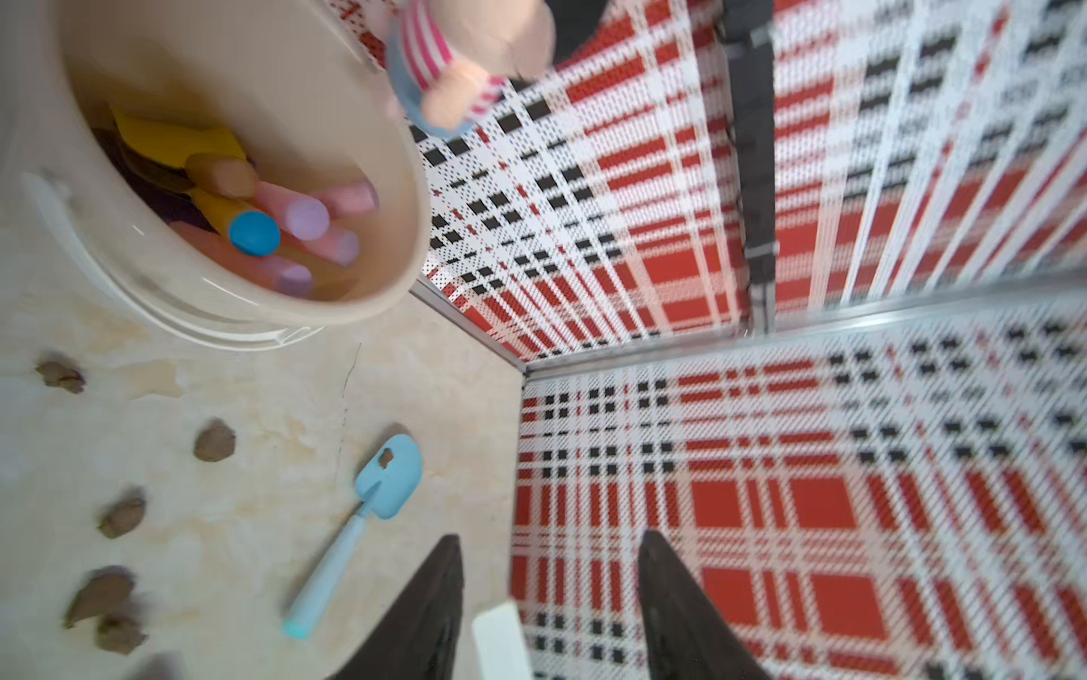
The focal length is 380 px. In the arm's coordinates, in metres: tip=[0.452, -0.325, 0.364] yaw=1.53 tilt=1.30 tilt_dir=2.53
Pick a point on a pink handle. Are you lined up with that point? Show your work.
Pink handle: at (273, 272)
Spot straight below the gripper: (43, 551)
Gap right in the picture ≈ -0.006 m, after correcting for the viewing angle (in raw pixels, the point is right of the landing spot)
Gap up in the picture ≈ 0.135 m
Picture right, in the arm's axes = (cos(yaw), sin(yaw)) = (cos(1.53), sin(1.53)) = (0.041, 0.999)
Picture up, in the arm's axes = (-sin(yaw), cos(yaw)) = (-0.999, 0.041)
Move = gap right × picture right + gap up × picture up = -0.006 × (0.041, 0.999) + 0.135 × (-0.999, 0.041) = (-0.135, 0.000) m
New position = tip + move = (0.452, -0.325) + (-0.135, 0.000) = (0.317, -0.325) m
Distance to move = √((-0.135)² + 0.000²) = 0.135 m
Lined up (within 0.02 m)? 0.135 ≥ 0.02, so no
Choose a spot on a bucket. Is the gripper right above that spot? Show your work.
Bucket: at (255, 67)
Spot straight below the gripper: (43, 551)
Gap right in the picture ≈ -0.049 m, after correcting for the viewing angle (in raw pixels, the point is right of the landing spot)
Gap up in the picture ≈ 0.283 m
Picture right, in the arm's axes = (cos(yaw), sin(yaw)) = (cos(1.53), sin(1.53)) = (0.041, 0.999)
Picture up, in the arm's axes = (-sin(yaw), cos(yaw)) = (-0.999, 0.041)
Move = gap right × picture right + gap up × picture up = -0.049 × (0.041, 0.999) + 0.283 × (-0.999, 0.041) = (-0.285, -0.037) m
New position = tip + move = (0.452, -0.325) + (-0.285, -0.037) = (0.167, -0.362) m
Distance to move = √((-0.285)² + (-0.037)²) = 0.287 m
Lined up (within 0.02 m)? 0.287 ≥ 0.02, so no
